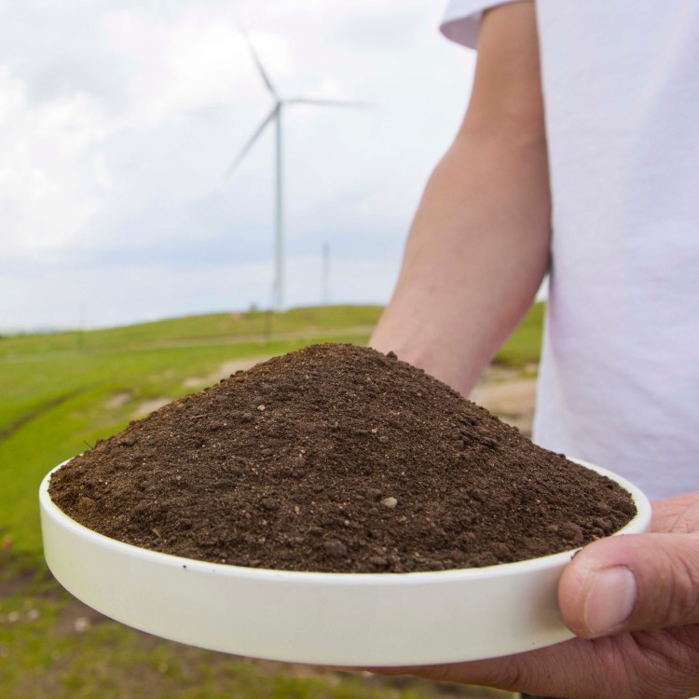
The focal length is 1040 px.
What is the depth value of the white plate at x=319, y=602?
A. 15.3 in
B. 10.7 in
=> B
